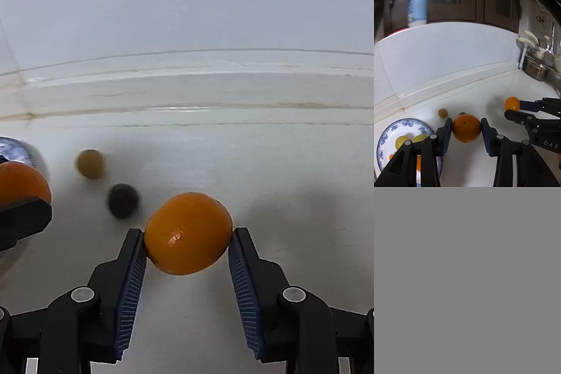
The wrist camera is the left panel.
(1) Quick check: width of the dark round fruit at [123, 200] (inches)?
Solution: About 1.1 in.
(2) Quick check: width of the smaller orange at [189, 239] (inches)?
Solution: About 1.4 in.
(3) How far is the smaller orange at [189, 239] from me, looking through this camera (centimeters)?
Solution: About 10.7 cm.
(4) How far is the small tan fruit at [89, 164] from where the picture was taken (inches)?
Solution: About 10.4 in.
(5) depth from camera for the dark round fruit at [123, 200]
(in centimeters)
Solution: About 23.3 cm.
